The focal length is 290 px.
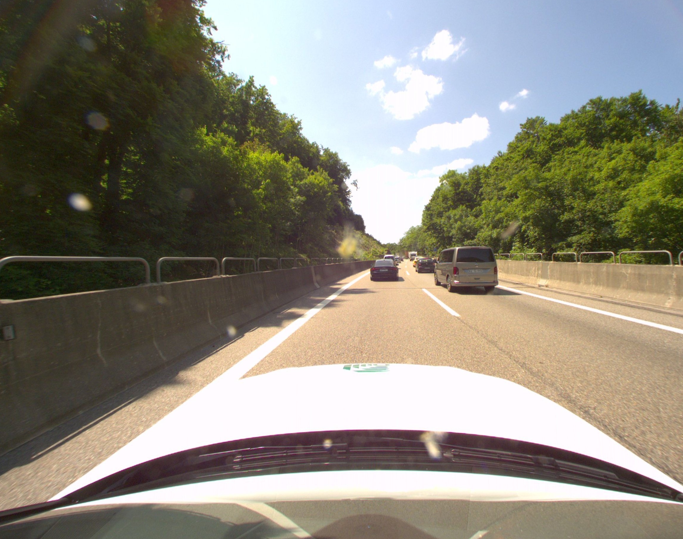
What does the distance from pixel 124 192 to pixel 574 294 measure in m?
31.9

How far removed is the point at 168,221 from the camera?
21.9 metres

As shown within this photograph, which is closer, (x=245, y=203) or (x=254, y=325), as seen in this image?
(x=254, y=325)

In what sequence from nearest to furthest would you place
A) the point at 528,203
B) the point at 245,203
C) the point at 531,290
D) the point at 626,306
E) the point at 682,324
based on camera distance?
the point at 682,324 < the point at 626,306 < the point at 531,290 < the point at 528,203 < the point at 245,203

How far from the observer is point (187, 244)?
2649cm

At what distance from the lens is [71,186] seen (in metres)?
13.7

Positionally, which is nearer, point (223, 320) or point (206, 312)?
point (206, 312)

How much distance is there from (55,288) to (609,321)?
19660 mm

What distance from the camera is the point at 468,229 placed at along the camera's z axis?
47.0 meters

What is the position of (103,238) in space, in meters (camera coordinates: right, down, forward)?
(-14.31, -1.91, 18.52)

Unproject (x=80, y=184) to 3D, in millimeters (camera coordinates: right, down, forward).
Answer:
(-13614, -4439, 15989)

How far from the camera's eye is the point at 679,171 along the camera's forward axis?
11824mm

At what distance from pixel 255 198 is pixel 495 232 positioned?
26.5 meters

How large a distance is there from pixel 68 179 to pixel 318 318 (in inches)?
569

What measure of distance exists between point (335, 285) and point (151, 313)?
1199 centimetres

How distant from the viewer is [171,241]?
71.4ft

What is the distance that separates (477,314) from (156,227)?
2086 centimetres

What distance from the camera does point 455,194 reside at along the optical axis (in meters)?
55.0

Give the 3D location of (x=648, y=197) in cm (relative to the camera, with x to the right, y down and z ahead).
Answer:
(1370, -314, 1165)

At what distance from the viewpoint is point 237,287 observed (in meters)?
7.00

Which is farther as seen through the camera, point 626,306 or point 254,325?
point 626,306

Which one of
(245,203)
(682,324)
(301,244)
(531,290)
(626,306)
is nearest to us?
(682,324)

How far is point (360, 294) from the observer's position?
1205 cm
